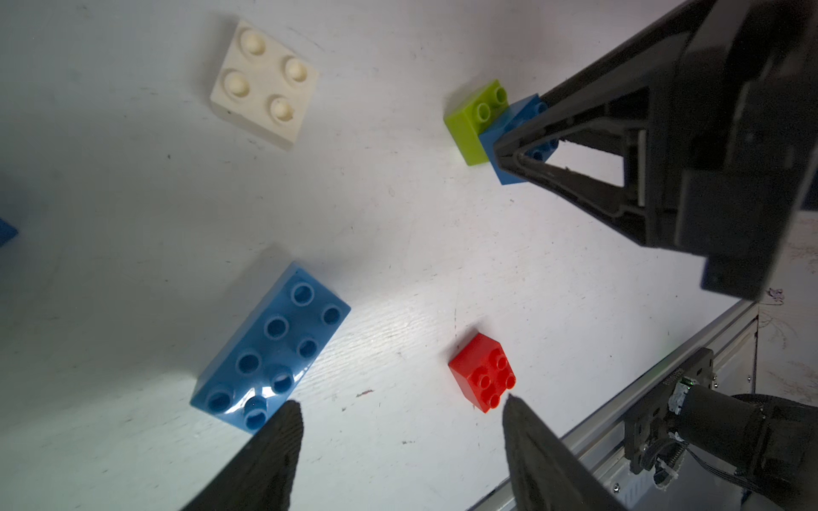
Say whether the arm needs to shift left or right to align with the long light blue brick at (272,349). left
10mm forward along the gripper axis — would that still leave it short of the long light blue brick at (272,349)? yes
